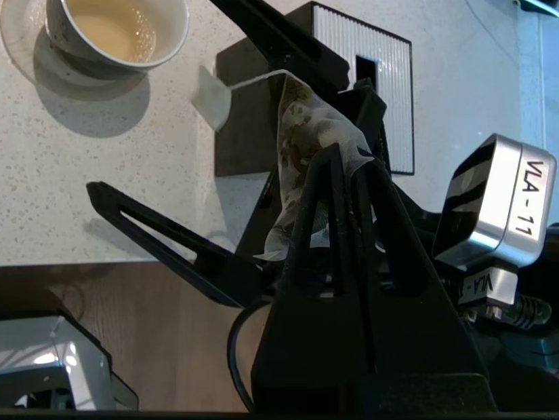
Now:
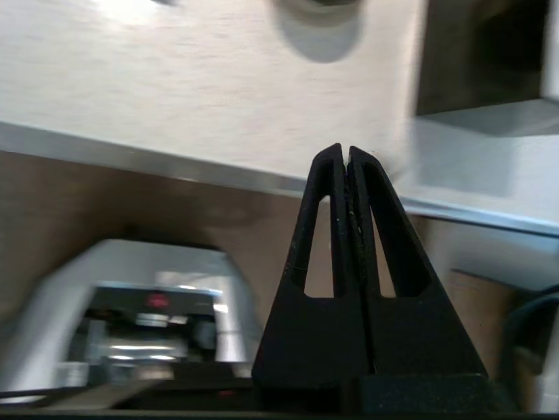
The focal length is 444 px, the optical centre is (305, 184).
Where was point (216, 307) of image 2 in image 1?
[69, 377]
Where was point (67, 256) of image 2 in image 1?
out of view
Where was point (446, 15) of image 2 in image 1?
[234, 77]
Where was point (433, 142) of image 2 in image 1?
[243, 197]
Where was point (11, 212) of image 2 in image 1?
out of view
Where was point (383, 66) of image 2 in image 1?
[177, 130]
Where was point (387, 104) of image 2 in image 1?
[187, 168]
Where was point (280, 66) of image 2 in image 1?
[53, 147]
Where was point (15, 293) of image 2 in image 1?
out of view
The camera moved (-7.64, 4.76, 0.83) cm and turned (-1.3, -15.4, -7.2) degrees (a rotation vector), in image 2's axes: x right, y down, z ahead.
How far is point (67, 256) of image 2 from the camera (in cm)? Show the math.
Match in image 1: out of view, so can't triangulate
Estimated depth ≈ 110.4 cm
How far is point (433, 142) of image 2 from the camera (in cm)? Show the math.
Match in image 1: (243, 197)
Lens distortion: small
Corrected for the turn = (243, 197) rotated by (1.3, 15.4, 7.2) degrees = (362, 187)
Parallax in x = 362 - 433 = -71 px
Pixels from centre = 362 - 305 = 57 px
Depth = (focal length · move right - pixels from centre · move ahead) / parallax = (444 · (-7.64) - 57 · 0.83) / (-71) = (-3392.16 - 47.31) / (-71) = -3439.47 / (-71) = 48.4 cm
